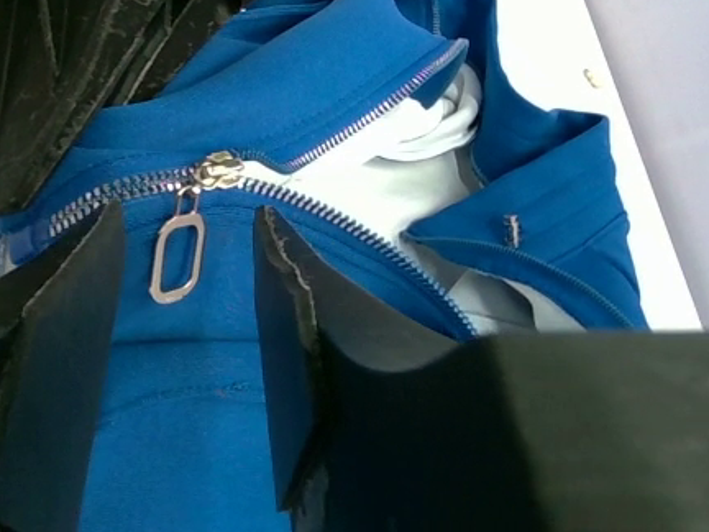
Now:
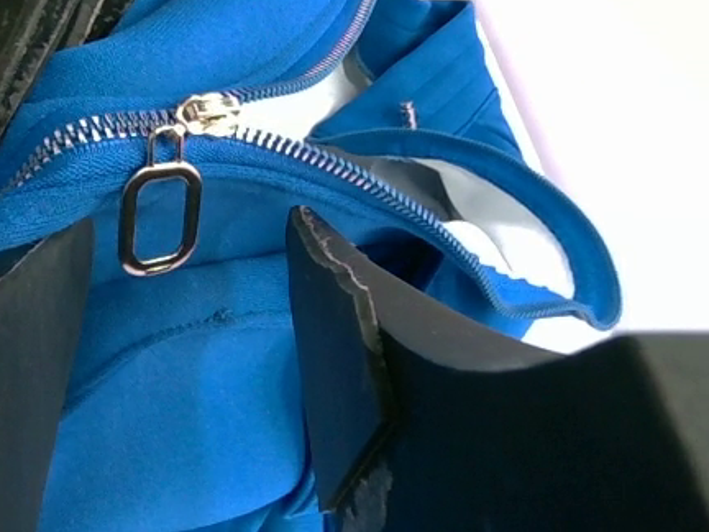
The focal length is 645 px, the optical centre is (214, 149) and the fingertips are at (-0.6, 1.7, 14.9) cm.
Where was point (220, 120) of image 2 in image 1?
[228, 176]
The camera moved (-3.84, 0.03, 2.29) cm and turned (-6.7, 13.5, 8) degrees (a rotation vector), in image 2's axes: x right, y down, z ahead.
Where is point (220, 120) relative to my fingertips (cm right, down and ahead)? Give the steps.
Match in image 1: (228, 176)
Lens distortion: small
Without the rotation = (228, 176) rotated by (6.7, -13.5, -8) degrees = (72, 109)
Disparity in x = 72 − 220 = -148 px
Pixels from centre = 72 − 214 = -142 px
Depth = (focal length × move right − pixels from centre × move ahead) ÷ disparity = (645 × (-3.84) − (-142) × 2.29) ÷ (-148) = (-2476.8 − (-325.18)) ÷ (-148) = -2151.62 ÷ (-148) = 14.5 cm
Right of the camera = (x − centre x) × depth ÷ focal length = (220 − 214) × 14.5 ÷ 645 = 0.1 cm
Down from the camera = (y − centre y) × depth ÷ focal length = (120 − 149) × 14.5 ÷ 645 = -0.7 cm
From the fingertips = (right, down, depth) − fingertips = (0.1, -0.7, 14.5) − (-0.6, 1.7, 14.9) = (0.7, -2.4, -0.4) cm
If I closed now, would that point be between the fingertips? no
